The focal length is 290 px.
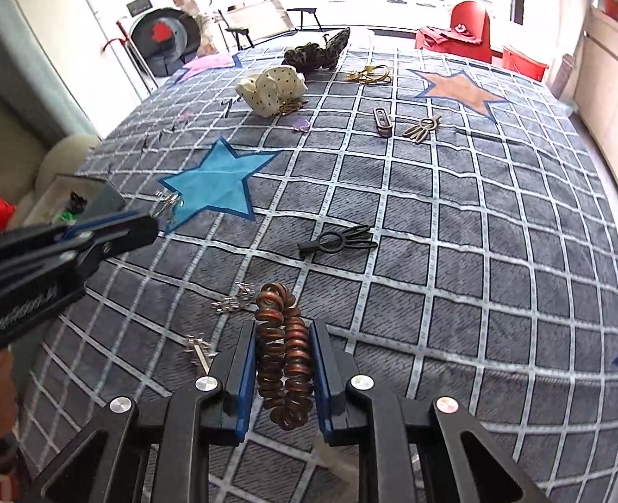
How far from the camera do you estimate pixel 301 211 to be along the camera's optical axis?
219mm

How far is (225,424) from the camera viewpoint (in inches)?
2.44

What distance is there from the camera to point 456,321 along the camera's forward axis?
160 mm

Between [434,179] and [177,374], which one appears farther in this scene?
[434,179]

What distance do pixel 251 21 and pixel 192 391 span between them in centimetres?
183.0

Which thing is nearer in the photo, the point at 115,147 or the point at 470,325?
the point at 470,325

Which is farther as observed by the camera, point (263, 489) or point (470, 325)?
point (470, 325)

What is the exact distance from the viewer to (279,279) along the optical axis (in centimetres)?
19.2

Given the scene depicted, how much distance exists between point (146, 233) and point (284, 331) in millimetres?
100

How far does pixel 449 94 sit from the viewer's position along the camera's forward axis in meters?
0.296

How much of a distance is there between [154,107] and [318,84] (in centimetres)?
29.3

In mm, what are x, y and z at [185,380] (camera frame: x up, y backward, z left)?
(-85, -161, 80)

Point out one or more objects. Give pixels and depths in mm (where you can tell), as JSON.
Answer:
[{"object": "black hair clip", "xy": [338, 241], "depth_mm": 200}, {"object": "copper-brown coil bracelet", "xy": [285, 359]}, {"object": "chain", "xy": [169, 208]}]

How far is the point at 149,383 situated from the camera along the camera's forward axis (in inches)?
6.37

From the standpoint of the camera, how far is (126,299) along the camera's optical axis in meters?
0.202

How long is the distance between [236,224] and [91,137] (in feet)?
2.160

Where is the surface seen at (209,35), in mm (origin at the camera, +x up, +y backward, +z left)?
(1456, -1415, 619)

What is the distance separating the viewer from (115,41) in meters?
0.786
